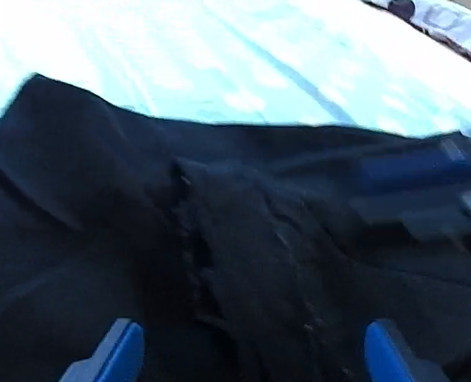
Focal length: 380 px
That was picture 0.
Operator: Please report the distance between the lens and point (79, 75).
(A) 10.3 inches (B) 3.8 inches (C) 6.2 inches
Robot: A
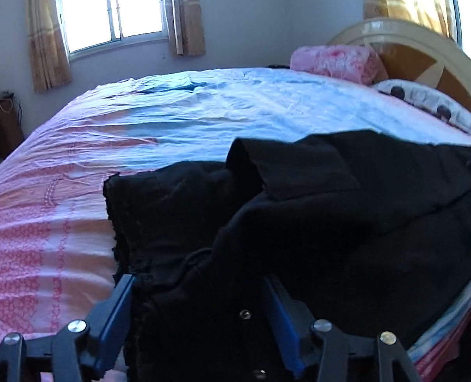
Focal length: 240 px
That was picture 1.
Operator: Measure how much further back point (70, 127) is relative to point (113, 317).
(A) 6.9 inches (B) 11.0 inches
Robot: B
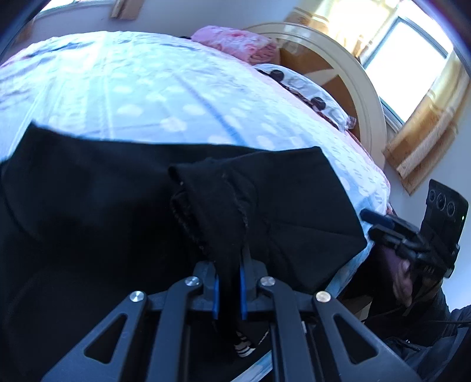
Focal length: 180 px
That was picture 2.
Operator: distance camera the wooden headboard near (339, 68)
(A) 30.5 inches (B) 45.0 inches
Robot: A
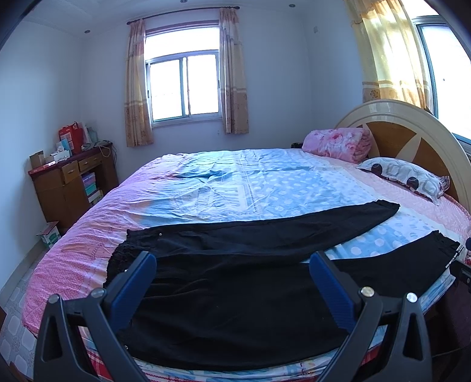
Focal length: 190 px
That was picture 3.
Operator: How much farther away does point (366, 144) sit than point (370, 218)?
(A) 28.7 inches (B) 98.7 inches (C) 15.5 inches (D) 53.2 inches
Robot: A
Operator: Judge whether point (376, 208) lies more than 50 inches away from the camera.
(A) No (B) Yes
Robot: A
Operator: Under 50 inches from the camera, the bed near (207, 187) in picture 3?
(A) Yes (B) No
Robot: A
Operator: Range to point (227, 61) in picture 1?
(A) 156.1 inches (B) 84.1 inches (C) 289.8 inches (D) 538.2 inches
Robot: B
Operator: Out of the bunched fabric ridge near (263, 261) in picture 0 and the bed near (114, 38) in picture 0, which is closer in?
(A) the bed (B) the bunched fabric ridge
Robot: B
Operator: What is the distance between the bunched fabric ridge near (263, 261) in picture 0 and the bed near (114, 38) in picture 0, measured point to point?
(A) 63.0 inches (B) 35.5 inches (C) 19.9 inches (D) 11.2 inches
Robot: D
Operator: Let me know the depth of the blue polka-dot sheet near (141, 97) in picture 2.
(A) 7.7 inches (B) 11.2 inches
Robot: A
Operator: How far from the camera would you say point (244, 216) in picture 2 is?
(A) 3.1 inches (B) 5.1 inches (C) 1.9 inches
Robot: B
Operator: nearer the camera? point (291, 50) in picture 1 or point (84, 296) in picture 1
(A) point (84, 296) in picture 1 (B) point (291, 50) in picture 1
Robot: A
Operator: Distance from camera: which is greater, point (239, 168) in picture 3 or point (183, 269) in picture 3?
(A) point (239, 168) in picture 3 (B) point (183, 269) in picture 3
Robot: A
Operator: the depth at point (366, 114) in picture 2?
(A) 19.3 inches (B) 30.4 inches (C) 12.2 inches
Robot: B
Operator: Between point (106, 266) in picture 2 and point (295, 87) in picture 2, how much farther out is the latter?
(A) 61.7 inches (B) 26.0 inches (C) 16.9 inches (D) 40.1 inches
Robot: B
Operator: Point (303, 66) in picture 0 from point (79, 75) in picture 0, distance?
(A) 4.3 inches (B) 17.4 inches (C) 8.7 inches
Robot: C
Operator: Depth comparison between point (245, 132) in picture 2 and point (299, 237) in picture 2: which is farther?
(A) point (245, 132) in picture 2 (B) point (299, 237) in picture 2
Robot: A
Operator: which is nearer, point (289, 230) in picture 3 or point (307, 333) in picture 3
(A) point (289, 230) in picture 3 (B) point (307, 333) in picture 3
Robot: B
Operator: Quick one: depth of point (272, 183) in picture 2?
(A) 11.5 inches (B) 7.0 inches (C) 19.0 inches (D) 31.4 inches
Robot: B
